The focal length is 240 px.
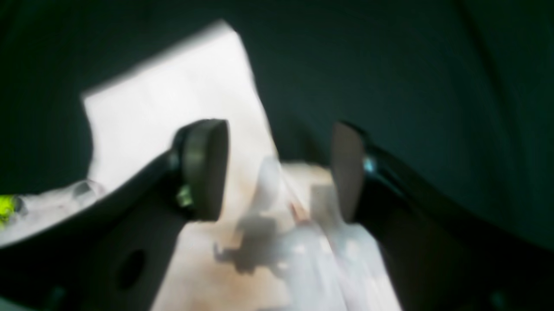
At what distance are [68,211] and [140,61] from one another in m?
0.177

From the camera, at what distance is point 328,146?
0.213 metres

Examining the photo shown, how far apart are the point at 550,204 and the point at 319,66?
0.221 metres

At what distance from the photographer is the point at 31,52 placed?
0.255 metres

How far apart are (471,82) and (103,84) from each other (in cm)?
34.3

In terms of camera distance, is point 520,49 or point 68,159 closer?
point 520,49

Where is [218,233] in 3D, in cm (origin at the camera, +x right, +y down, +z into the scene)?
(-5.8, 7.7, 23.3)

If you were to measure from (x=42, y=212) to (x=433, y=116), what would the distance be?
0.404m

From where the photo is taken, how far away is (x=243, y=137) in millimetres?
224

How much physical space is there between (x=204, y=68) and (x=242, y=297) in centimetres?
22.8

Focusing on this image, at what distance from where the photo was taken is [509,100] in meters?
0.190

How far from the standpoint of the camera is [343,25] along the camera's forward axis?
0.676 ft

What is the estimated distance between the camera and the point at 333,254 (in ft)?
0.715

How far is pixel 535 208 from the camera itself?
0.190 metres

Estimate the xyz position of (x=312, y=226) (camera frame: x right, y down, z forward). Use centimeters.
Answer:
(3.2, 6.5, 21.8)

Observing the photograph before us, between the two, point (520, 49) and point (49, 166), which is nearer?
point (520, 49)

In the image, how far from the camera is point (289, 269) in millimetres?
226

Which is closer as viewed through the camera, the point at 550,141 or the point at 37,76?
the point at 550,141

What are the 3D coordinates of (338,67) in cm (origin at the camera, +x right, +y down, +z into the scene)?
(5.3, -7.8, 20.9)

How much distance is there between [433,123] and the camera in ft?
0.653

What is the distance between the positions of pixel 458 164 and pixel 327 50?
5.81 inches
